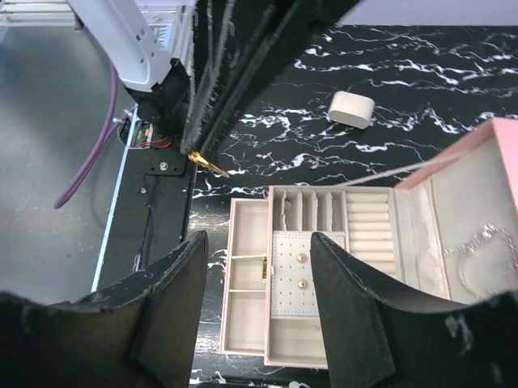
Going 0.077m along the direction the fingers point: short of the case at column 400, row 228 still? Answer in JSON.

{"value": true}

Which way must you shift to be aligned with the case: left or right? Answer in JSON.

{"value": "right"}

